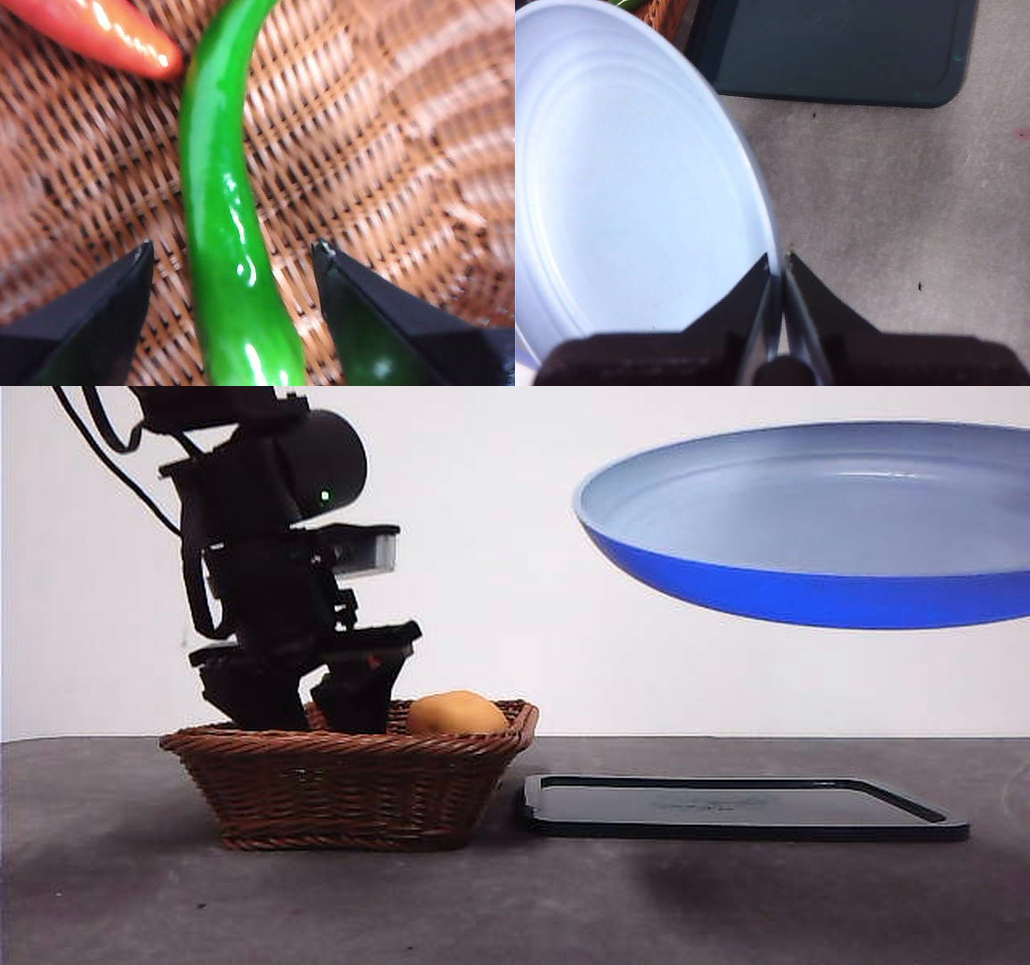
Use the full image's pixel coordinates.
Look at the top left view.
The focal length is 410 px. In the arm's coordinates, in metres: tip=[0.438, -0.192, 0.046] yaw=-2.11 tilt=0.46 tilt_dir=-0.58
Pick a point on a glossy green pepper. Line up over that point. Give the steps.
Glossy green pepper: at (224, 216)
Going straight down, the gripper lands at: (234, 253)
Gap right in the picture ~ -0.003 m
Gap up in the picture ~ 0.012 m
Picture right, in the arm's axes = (cos(yaw), sin(yaw)) = (cos(-2.11), sin(-2.11)) = (-0.513, -0.858)
Picture up, in the arm's axes = (-sin(yaw), cos(yaw)) = (0.858, -0.513)
Move = gap right * picture right + gap up * picture up = -0.003 * (-0.513, -0.858) + 0.012 * (0.858, -0.513) = (0.012, -0.004) m
Goal = tip + move = (0.438, -0.192) + (0.012, -0.004) = (0.450, -0.196) m
Distance to move = sqrt(0.012**2 + (-0.004)**2) = 0.013 m
Lined up already (within 0.02 m)? 0.013 < 0.02, so yes
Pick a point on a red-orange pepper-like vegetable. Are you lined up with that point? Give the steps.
Red-orange pepper-like vegetable: at (68, 6)
Going straight down, the gripper lands at: (234, 253)
Gap right in the picture ~ -0.051 m
Gap up in the picture ~ 0.077 m
Picture right, in the arm's axes = (cos(yaw), sin(yaw)) = (cos(-2.11), sin(-2.11)) = (-0.513, -0.858)
Picture up, in the arm's axes = (-sin(yaw), cos(yaw)) = (0.858, -0.513)
Move = gap right * picture right + gap up * picture up = -0.051 * (-0.513, -0.858) + 0.077 * (0.858, -0.513) = (0.092, 0.004) m
Goal = tip + move = (0.438, -0.192) + (0.092, 0.004) = (0.530, -0.188) m
Distance to move = sqrt(0.092**2 + 0.004**2) = 0.092 m
Lined up (within 0.02 m)? 0.092 >= 0.02, so no
